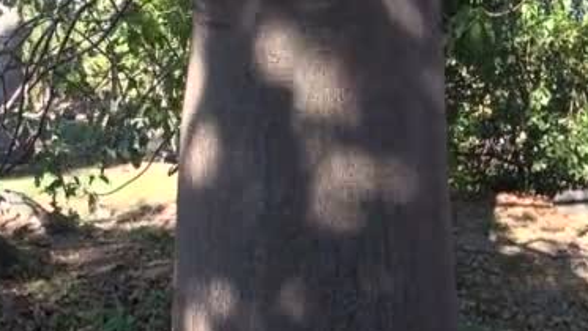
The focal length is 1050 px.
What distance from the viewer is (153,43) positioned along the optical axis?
4.16 meters

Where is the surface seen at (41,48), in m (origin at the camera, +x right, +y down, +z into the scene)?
(-1.00, -0.47, 4.20)

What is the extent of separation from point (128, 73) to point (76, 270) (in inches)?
74.4

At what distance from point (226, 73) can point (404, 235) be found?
0.48m

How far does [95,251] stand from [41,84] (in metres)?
2.20

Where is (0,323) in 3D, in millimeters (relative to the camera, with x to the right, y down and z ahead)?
(-1392, 752, 5104)

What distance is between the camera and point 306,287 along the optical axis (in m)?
2.02

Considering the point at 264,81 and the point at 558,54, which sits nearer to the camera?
the point at 264,81

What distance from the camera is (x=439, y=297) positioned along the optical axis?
2.18 m

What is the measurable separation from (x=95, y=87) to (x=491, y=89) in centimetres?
436

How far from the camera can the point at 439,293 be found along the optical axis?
85.8 inches

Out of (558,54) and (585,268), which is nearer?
(585,268)

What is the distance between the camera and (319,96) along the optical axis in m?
2.01

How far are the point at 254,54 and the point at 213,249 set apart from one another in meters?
0.40

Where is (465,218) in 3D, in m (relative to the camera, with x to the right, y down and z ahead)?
(1.25, 0.39, 7.60)

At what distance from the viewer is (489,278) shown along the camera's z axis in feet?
19.6

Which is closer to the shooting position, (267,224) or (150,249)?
(267,224)

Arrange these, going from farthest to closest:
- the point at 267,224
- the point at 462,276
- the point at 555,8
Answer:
1. the point at 555,8
2. the point at 462,276
3. the point at 267,224

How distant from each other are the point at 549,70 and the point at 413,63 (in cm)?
635

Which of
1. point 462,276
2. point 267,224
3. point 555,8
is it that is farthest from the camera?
point 555,8

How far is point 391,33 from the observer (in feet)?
6.83

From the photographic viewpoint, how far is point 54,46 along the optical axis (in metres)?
4.79

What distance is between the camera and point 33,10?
176 inches
